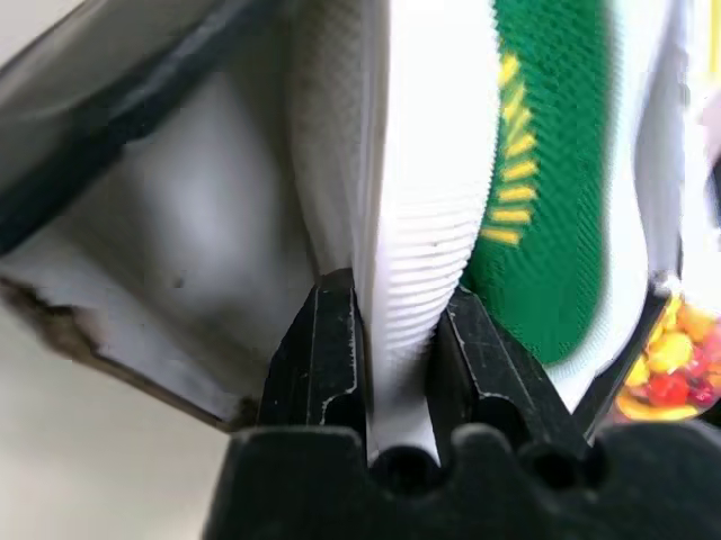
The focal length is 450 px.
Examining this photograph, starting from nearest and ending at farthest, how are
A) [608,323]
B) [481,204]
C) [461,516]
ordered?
[461,516] < [481,204] < [608,323]

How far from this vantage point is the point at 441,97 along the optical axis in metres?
0.06

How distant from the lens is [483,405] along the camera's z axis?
0.207 feet

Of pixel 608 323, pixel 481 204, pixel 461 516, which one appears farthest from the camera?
pixel 608 323

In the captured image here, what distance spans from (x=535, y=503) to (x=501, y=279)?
5.6 cm

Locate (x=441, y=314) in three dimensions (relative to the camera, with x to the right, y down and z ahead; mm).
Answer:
(14, 7, 74)

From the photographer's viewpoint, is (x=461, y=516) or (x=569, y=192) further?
(x=569, y=192)

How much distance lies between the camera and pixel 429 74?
59mm

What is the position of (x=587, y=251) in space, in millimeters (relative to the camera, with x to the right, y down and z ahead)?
(52, -4, 99)

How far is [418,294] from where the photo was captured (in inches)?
2.73

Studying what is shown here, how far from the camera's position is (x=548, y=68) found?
3.17 inches

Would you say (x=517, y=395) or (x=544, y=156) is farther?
(x=544, y=156)

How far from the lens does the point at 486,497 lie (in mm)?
51

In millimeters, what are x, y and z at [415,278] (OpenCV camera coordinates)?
(9, 1, 68)

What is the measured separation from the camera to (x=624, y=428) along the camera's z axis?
5.8 cm

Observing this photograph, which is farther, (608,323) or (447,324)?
(608,323)

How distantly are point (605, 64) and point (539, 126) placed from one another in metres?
0.02

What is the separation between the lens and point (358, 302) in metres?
0.07

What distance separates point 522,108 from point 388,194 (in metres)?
0.04

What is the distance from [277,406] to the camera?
6.2cm

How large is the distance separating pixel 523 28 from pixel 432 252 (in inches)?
1.75
